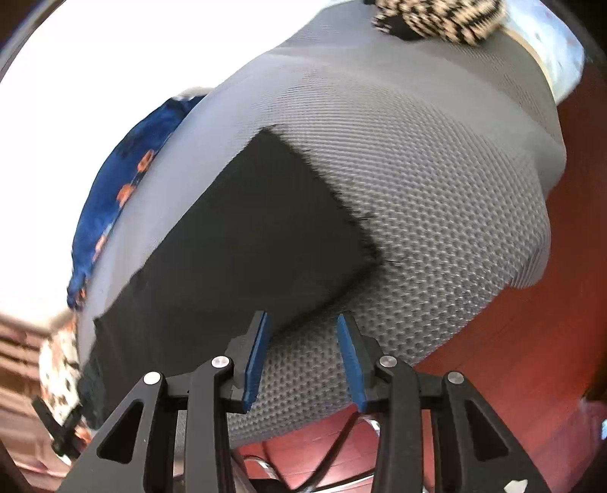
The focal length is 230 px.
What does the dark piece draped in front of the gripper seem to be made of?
Woven fabric
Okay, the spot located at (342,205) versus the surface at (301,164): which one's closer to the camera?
The spot located at (342,205).
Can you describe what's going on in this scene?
A two-fingered gripper with blue pads is open in front of a grey textured surface with a black piece of cloth lying on it. Other patterned fabrics, including a blue one with orange designs and a black-and-tan one, sit around the edges. A reddish floor is visible on the right.
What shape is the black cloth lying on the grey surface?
It is roughly a long rectangle with somewhat ragged edges.
